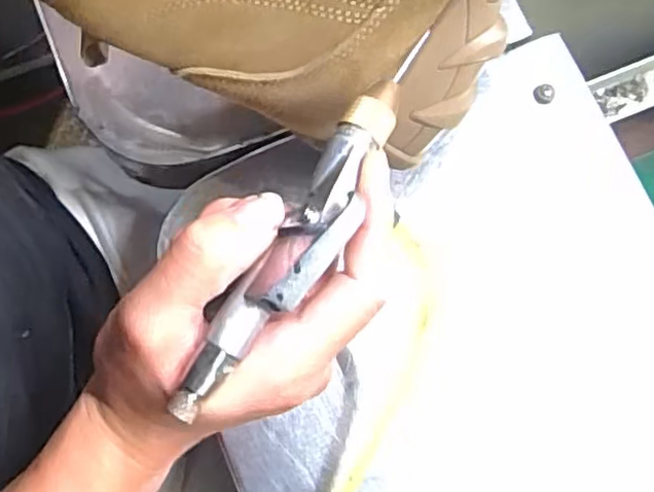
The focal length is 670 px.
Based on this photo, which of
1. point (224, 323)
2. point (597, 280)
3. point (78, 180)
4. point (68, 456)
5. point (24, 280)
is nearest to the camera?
point (224, 323)

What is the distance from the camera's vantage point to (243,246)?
0.685 ft

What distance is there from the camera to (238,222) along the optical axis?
0.210m

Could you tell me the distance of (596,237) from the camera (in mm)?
341

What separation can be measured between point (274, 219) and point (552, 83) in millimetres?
200

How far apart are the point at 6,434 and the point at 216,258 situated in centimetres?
14.0

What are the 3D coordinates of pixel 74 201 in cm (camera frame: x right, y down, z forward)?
(-16.2, -2.9, 42.6)

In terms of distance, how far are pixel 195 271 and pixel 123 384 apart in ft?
0.172

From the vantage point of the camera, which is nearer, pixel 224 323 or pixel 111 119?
pixel 224 323

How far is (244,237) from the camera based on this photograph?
210 mm

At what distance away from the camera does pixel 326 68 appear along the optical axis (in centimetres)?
24.9

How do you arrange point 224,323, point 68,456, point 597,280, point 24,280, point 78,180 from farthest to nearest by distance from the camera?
point 78,180 > point 597,280 > point 24,280 > point 68,456 > point 224,323

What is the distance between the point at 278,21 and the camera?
24.1 centimetres

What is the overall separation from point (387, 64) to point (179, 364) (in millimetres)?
129

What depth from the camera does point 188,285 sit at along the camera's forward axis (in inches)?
8.00

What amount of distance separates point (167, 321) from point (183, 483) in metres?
0.245

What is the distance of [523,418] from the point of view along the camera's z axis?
32.5 cm

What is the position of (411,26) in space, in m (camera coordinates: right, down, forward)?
(0.030, -0.078, 0.239)

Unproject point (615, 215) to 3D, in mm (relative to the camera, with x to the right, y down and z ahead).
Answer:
(143, -15, 340)

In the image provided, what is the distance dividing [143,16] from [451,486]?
24.4cm

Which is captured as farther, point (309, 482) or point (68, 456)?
point (309, 482)

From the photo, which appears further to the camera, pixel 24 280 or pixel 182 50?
pixel 24 280

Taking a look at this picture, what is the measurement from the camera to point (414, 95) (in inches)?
10.36
